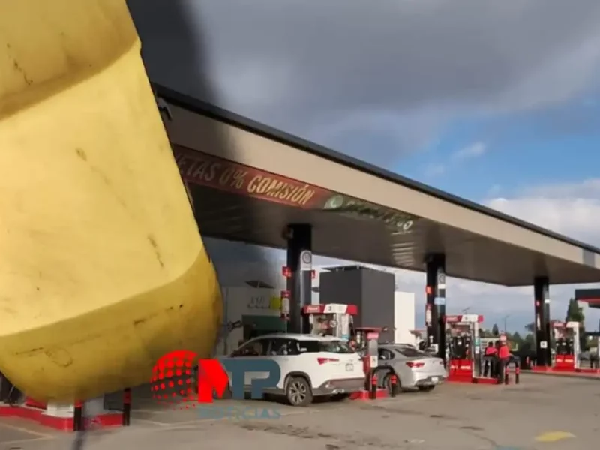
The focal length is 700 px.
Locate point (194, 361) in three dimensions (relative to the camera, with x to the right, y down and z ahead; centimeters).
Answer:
(-29, 37, 192)

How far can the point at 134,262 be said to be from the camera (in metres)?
1.64

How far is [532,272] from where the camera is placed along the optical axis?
116 ft

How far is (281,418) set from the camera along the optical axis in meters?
13.1

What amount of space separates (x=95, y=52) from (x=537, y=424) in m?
13.1

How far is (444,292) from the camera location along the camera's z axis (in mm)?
29172

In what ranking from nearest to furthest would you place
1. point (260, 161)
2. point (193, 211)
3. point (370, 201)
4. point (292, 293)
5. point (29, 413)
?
point (193, 211) → point (29, 413) → point (260, 161) → point (370, 201) → point (292, 293)

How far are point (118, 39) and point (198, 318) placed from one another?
68cm

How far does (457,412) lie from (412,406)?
157 centimetres

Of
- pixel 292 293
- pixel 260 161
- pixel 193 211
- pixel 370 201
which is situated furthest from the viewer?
pixel 292 293

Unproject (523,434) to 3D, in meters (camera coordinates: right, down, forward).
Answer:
(3.66, 3.44, 11.48)

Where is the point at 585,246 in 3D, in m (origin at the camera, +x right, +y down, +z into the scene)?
(13.08, 0.98, 32.03)

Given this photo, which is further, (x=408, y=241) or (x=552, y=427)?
(x=408, y=241)

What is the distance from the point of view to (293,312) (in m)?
21.4

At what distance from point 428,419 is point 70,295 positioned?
12.6 metres

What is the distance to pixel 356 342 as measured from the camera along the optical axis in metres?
21.2

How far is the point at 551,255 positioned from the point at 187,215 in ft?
96.3

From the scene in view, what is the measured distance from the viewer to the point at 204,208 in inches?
739

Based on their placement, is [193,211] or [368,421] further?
[368,421]

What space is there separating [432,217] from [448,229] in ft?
6.84

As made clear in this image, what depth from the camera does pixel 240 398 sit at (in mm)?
16516

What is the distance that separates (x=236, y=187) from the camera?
613 inches
